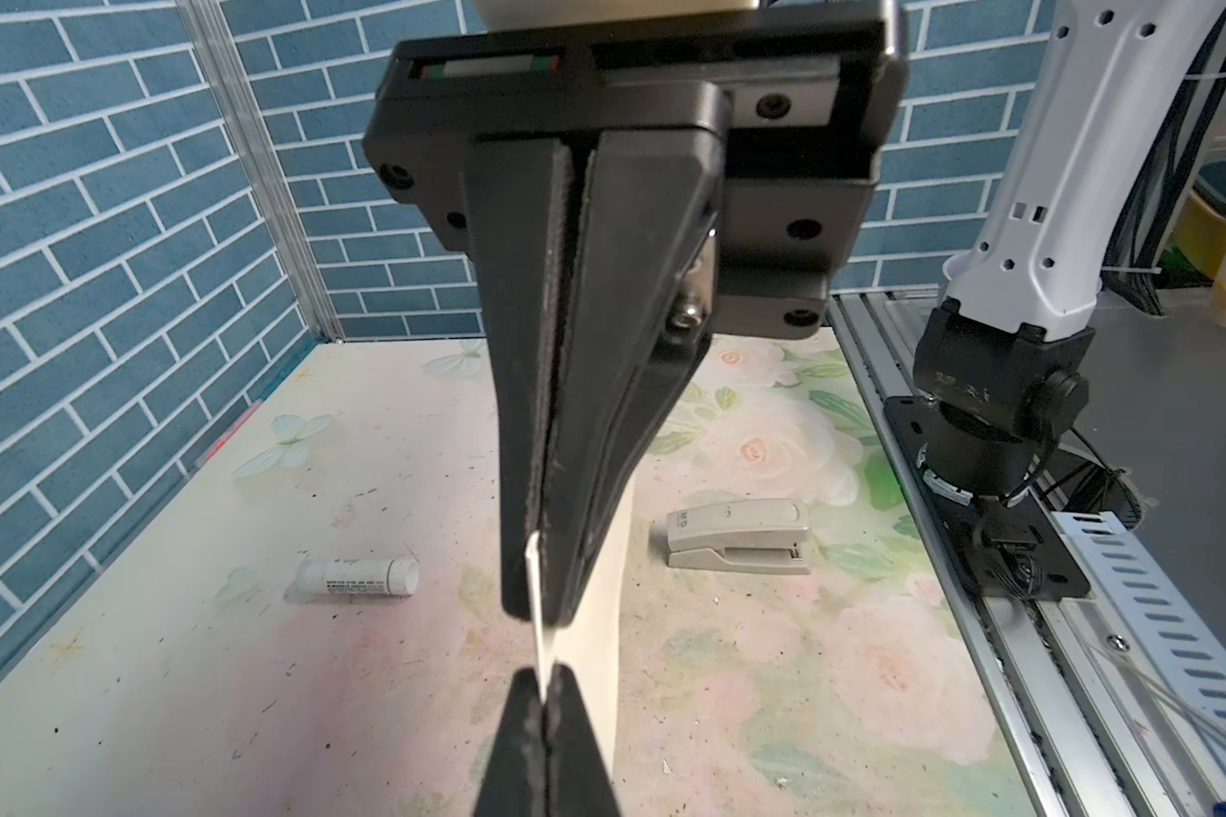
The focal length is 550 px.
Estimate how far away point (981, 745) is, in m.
0.311
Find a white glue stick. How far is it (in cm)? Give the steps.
Pixel: (355, 577)
Opposite edges: (297, 576), (418, 576)
Size in pixels = 418 - 297 = 121 px
Real size ≈ 10.4 cm
Distance = focal length × real size / size in pixels = 550 × 10.4 / 121 = 47.3 cm
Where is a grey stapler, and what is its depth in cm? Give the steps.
Pixel: (739, 533)
Opposite edges: (662, 536), (807, 536)
Size in pixels = 807 - 662 = 145 px
Real size ≈ 10.1 cm
Distance = focal length × real size / size in pixels = 550 × 10.1 / 145 = 38.3 cm
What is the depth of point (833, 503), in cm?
45.6
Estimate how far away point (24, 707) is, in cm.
42.5
